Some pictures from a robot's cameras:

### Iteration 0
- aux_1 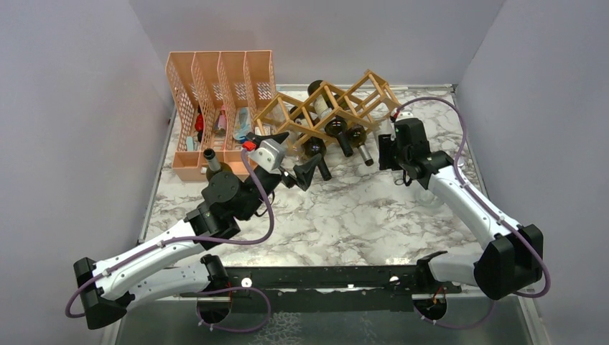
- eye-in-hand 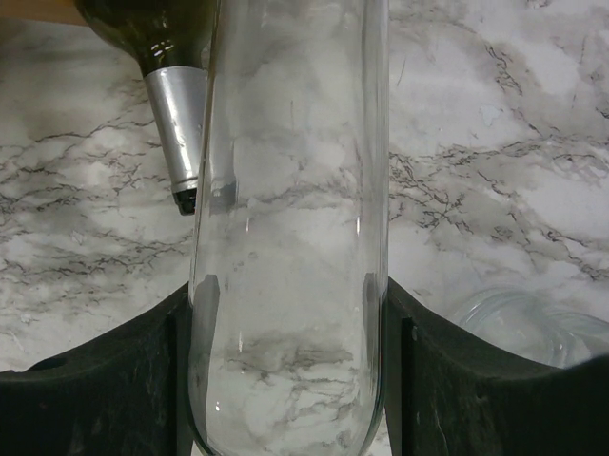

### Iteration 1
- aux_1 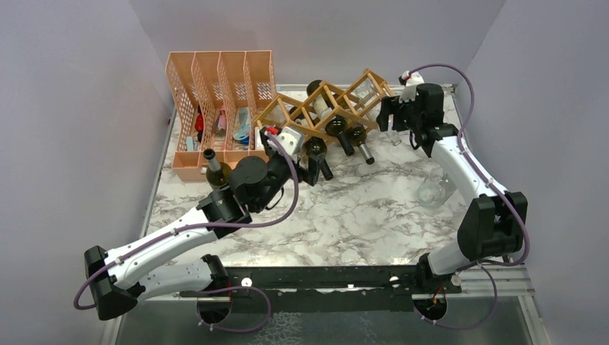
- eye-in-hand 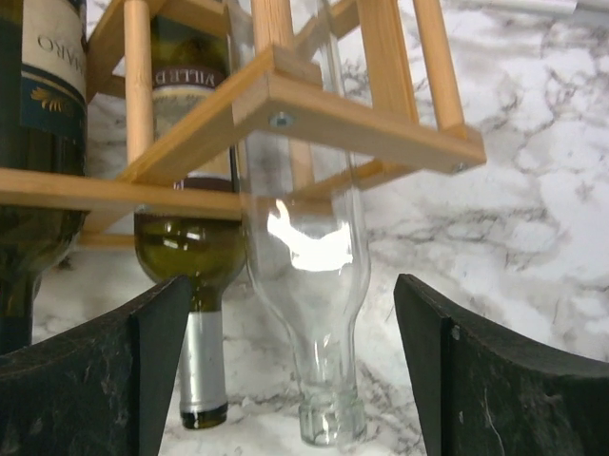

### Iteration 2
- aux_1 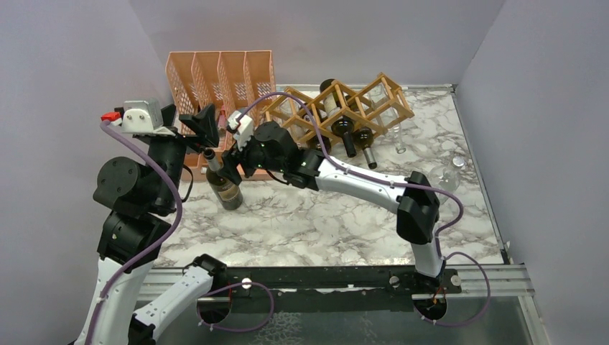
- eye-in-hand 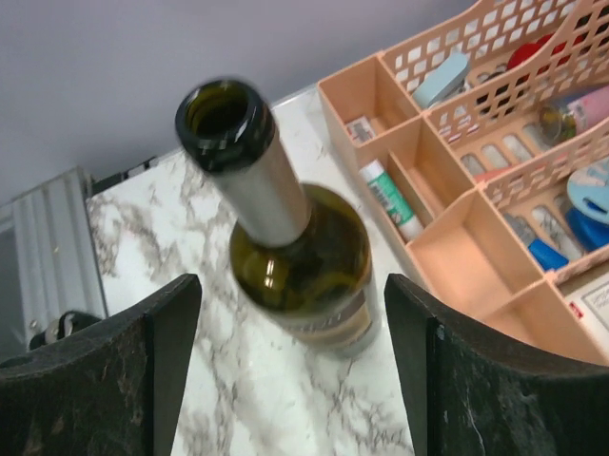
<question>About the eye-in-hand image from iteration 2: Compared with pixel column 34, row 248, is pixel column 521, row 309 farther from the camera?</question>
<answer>No.</answer>
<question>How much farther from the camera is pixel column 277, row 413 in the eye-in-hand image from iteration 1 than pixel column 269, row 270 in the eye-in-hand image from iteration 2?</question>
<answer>13.5 centimetres.</answer>
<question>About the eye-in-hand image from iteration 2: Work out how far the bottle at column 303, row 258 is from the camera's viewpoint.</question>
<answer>18.2 centimetres.</answer>
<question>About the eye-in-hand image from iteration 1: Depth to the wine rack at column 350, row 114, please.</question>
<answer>13.2 centimetres.</answer>
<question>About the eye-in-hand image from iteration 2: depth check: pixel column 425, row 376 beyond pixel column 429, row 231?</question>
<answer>No.</answer>
